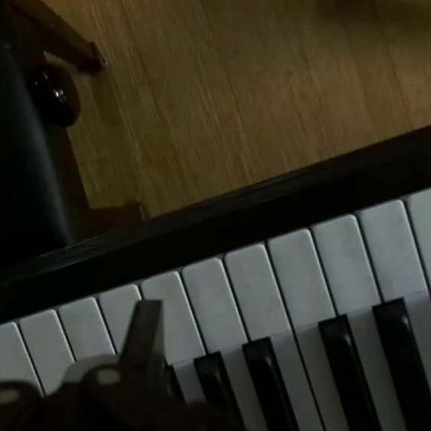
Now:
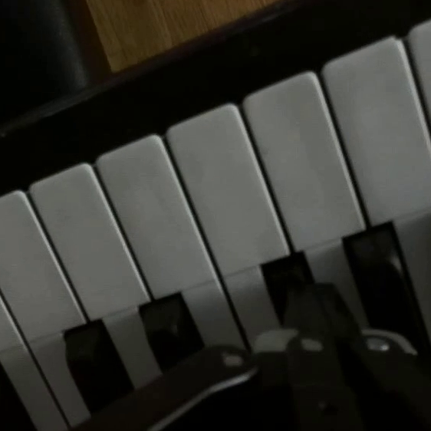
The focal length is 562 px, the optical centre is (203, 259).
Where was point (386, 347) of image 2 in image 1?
on the gripper
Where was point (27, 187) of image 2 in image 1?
[18, 320]
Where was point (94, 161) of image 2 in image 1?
[58, 307]
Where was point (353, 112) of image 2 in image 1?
[198, 294]
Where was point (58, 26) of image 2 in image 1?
[45, 168]
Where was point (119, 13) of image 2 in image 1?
[98, 131]
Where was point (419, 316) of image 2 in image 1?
[236, 406]
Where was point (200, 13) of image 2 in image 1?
[166, 136]
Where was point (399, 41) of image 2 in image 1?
[220, 261]
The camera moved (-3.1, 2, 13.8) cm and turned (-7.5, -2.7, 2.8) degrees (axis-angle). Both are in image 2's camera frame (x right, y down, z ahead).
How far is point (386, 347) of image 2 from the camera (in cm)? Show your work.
Same point in image 1: it moves with the camera, so can't triangulate
Estimated depth ≈ 12.6 cm
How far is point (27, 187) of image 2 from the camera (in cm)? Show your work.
Same point in image 1: (18, 320)
Lens distortion: small
With the camera's turn undone = (18, 320) rotated by (7.5, 2.7, -2.8) degrees = (49, 254)
Disparity in y = 254 - 187 = 67 px
Pixels from centre = 254 - 259 = -5 px
Depth = (focal length * move down - pixels from centre * move ahead) / disparity = (562 * 2 - (-5) * 13.8) / 67 = (1124 - (-69)) / 67 = 1193 / 67 = 17.8 cm
